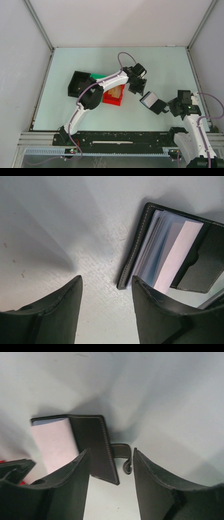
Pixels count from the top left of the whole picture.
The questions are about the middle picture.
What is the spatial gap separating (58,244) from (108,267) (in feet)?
0.200

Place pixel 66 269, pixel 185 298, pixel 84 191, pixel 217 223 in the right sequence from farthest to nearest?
pixel 185 298 > pixel 217 223 > pixel 66 269 > pixel 84 191

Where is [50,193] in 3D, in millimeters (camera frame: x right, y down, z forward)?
(-47, -50, 112)

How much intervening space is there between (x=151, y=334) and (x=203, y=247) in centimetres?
15.6

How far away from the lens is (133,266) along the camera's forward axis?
0.581 ft

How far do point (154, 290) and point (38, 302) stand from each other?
0.237ft

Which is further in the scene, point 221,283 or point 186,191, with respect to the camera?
point 221,283

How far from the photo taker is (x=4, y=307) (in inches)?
5.61

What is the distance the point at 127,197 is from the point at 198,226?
0.080m

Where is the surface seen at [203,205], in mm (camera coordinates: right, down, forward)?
(108, -64, 180)

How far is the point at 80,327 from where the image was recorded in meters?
0.203

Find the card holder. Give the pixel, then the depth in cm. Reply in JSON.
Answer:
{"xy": [220, 255], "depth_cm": 20.4}

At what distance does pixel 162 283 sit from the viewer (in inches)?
6.79

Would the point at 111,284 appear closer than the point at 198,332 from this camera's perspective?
No

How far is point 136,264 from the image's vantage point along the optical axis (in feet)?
0.571

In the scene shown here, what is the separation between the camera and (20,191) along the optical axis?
0.339ft

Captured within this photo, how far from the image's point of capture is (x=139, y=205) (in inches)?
5.76

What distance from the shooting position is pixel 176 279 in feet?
0.700
